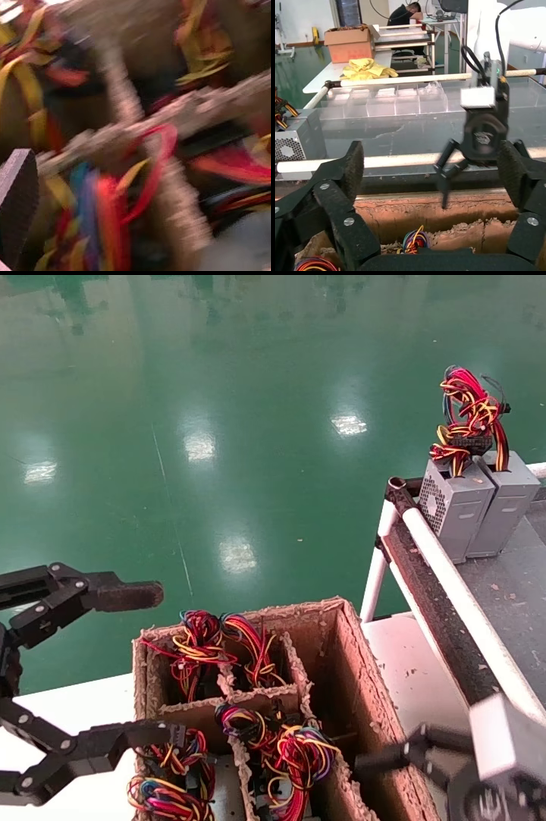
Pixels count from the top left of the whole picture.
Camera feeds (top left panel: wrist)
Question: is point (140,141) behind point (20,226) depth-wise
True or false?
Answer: true

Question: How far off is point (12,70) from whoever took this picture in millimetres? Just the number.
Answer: 283

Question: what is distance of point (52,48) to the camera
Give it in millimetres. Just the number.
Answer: 288

